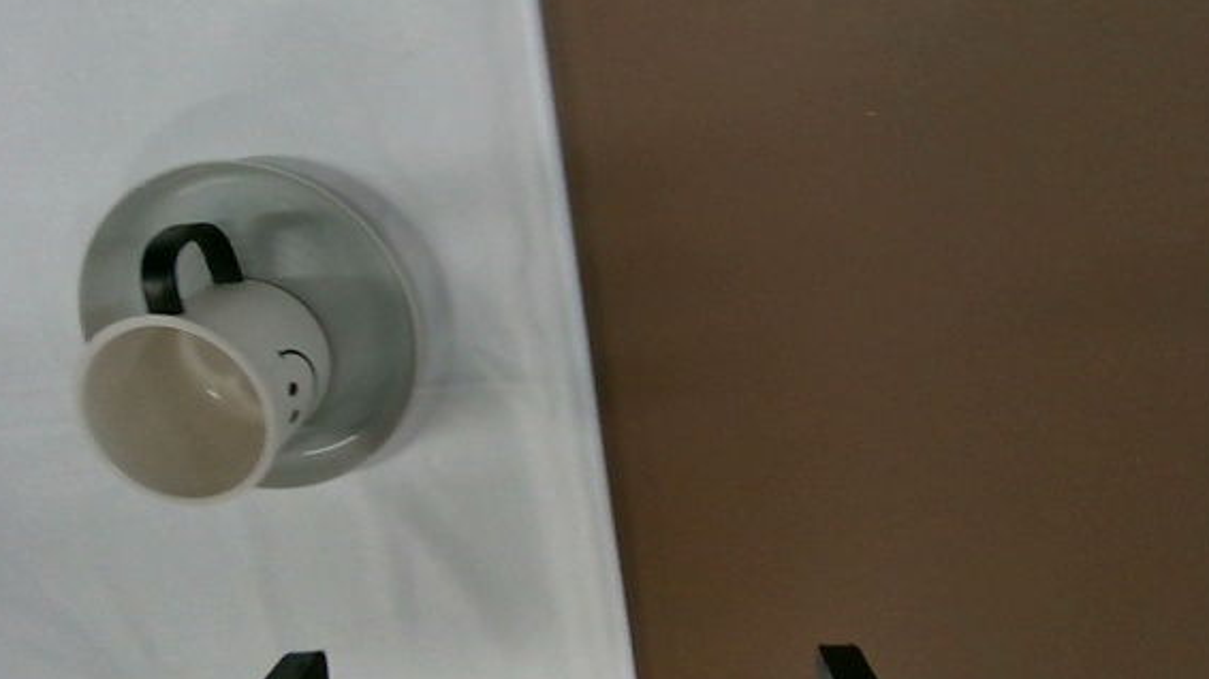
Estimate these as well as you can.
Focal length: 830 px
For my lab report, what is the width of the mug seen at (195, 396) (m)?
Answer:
I'd say 0.088 m.
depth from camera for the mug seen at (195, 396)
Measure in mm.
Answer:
Its depth is about 467 mm.
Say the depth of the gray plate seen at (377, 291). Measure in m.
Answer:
Depth: 0.442 m.
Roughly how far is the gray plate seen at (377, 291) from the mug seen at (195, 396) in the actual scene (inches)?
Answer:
Close to 5.0 in.
